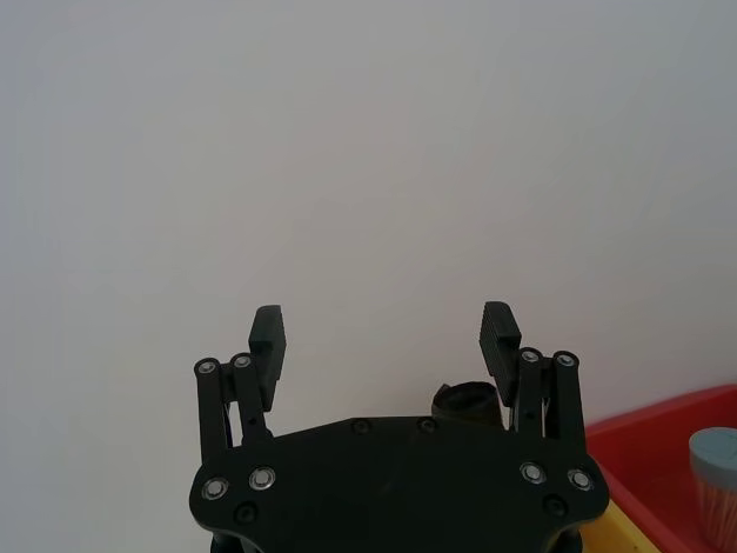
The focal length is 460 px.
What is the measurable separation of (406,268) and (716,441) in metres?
0.27

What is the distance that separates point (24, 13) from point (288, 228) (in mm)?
215

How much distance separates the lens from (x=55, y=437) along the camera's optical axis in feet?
1.10

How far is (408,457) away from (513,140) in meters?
0.31

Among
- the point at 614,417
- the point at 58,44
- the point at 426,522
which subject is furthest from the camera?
the point at 614,417

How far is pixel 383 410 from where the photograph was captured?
0.38 m

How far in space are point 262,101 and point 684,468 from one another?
0.49m

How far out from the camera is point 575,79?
359mm

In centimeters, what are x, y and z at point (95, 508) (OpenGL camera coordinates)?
(-20.6, -17.6, -34.6)

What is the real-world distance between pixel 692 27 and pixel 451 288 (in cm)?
27.9

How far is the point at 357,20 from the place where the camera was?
1.065 feet

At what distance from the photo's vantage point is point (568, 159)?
0.37 m

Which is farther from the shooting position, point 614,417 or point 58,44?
point 614,417

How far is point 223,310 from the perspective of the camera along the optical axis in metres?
0.35

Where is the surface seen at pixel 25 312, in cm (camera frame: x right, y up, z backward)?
(-24.5, -2.6, -32.6)

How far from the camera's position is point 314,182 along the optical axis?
34.4 cm

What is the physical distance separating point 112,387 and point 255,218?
0.539 feet

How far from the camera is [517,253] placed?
1.269ft

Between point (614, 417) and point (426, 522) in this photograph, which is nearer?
point (426, 522)

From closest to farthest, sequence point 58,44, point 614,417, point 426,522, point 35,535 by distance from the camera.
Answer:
1. point 426,522
2. point 58,44
3. point 35,535
4. point 614,417

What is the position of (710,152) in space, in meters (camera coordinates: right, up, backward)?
(0.293, 0.106, -0.392)

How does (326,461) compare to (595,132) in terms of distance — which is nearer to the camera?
(326,461)

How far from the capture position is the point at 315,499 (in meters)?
0.10
